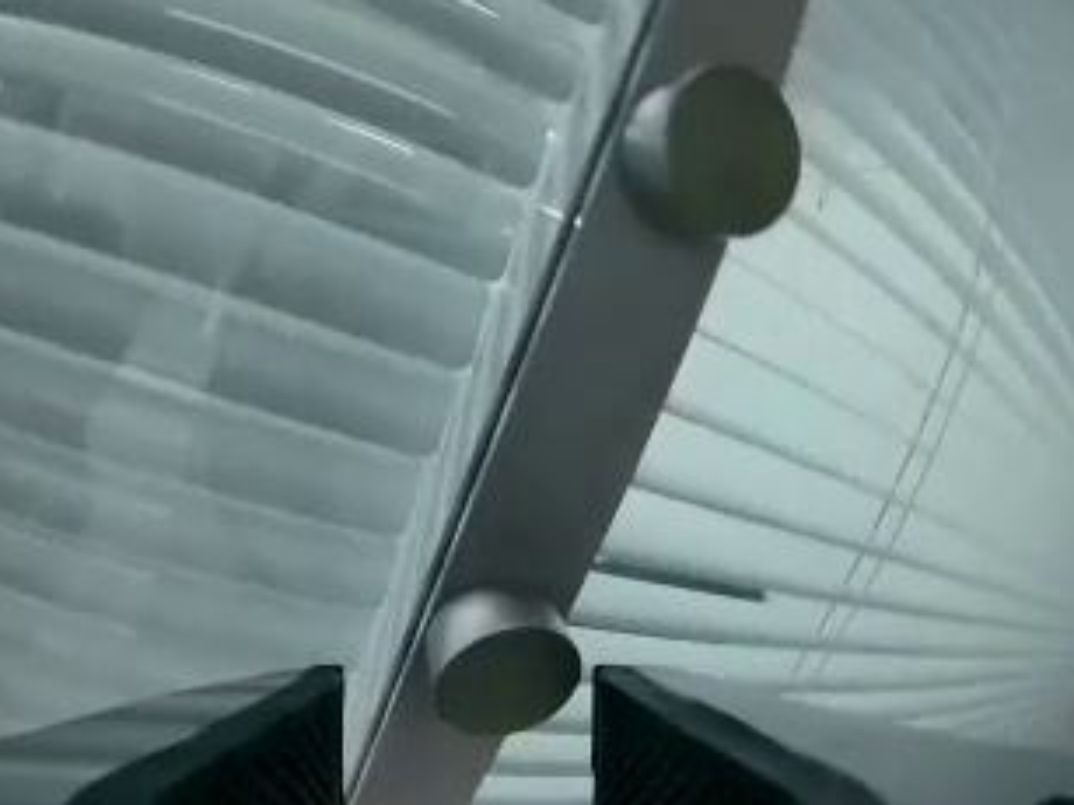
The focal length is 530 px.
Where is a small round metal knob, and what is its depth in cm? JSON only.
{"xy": [498, 656], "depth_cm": 9.2}
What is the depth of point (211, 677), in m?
0.131
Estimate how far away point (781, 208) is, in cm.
8.2
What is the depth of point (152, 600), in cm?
12.2
